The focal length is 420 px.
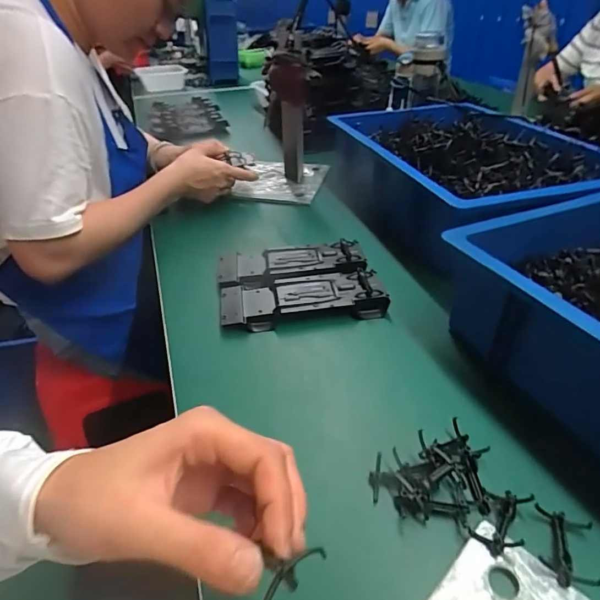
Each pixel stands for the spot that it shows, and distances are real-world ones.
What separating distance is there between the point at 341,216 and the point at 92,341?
0.463m

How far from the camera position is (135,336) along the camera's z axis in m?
0.707

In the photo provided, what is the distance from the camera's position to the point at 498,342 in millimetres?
393

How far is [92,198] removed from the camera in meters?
0.594

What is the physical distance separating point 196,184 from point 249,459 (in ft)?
1.883

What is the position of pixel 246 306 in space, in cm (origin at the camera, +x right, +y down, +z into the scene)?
(-6.4, 0.8, 49.9)

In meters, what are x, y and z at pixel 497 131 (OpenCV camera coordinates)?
(0.340, -0.290, 0.723)

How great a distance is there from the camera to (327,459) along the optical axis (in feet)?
1.139

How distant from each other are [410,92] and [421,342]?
77.6cm

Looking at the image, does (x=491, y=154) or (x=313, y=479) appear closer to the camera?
(x=313, y=479)

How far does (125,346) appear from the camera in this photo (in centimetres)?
71.0

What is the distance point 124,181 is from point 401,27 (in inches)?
91.41

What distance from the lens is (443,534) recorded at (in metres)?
0.293

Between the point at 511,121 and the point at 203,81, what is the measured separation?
158.0 cm

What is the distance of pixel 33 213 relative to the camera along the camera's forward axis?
51.5 cm

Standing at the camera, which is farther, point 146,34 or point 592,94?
point 592,94

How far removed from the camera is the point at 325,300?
19.31 inches

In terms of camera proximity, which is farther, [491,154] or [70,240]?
[491,154]

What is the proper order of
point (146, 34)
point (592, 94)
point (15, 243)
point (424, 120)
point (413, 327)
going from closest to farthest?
point (413, 327) < point (15, 243) < point (146, 34) < point (424, 120) < point (592, 94)

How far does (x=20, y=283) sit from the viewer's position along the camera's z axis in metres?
0.668

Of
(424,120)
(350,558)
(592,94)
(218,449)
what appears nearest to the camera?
(218,449)

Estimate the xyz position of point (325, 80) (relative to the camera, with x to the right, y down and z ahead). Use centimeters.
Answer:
(6.0, -51.1, 98.1)

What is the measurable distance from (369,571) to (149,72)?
200.2 centimetres
